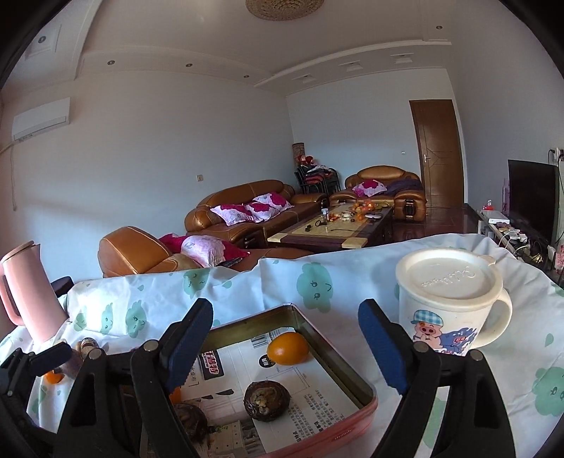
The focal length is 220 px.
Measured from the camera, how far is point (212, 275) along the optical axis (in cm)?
30.4

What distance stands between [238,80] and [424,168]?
3777 mm

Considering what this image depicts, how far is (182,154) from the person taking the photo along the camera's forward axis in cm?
247.4

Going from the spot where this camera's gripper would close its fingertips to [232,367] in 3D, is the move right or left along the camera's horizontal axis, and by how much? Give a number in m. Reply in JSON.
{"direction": "left", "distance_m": 0.056}

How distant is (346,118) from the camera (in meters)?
3.668

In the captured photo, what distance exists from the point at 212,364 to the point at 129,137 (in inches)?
108.31

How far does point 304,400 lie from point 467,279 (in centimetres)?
17.0

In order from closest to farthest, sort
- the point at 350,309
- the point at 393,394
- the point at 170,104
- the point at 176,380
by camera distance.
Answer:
the point at 176,380 → the point at 393,394 → the point at 350,309 → the point at 170,104

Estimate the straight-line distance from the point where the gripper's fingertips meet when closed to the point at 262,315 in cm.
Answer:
10.5

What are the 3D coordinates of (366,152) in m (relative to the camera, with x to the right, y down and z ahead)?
(1.579, -1.748, 3.717)

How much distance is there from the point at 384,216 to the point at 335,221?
1.514ft

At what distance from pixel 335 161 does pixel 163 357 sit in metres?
4.507

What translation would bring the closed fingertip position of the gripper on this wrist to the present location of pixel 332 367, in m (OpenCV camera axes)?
(0.043, 0.077, 0.042)

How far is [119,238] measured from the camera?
1.103 metres

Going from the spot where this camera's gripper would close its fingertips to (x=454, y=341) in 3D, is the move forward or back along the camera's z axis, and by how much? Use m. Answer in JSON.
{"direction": "back", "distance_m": 0.020}

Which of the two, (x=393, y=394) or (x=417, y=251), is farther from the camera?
(x=417, y=251)

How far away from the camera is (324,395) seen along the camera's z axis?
0.495 ft

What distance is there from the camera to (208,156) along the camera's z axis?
9.192 feet

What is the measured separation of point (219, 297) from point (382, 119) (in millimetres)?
4343

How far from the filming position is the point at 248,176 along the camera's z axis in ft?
11.275

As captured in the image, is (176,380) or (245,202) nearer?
(176,380)

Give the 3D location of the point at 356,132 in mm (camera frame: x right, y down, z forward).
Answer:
(1415, -2157, 3664)

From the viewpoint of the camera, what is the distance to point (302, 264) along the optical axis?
27.9cm

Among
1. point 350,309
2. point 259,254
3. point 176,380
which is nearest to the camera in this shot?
point 176,380

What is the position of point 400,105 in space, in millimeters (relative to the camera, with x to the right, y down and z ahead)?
(2171, -2573, 3022)

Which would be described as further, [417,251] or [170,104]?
[170,104]

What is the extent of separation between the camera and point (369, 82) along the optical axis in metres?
3.110
